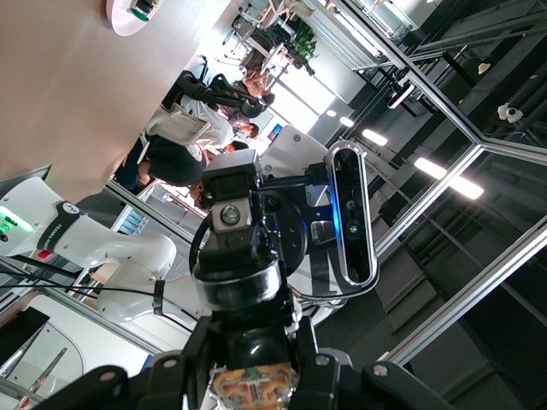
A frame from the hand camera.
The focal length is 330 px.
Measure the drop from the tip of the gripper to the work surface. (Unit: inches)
15.9 in

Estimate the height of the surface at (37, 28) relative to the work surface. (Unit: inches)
0.0 in

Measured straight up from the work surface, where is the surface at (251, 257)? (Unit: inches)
14.6 in

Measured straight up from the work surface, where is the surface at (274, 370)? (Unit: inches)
16.0 in

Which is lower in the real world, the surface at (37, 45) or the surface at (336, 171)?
the surface at (37, 45)

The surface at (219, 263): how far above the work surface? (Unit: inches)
14.3 in

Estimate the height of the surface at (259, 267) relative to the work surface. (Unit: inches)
14.8 in

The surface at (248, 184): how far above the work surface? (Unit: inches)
14.0 in

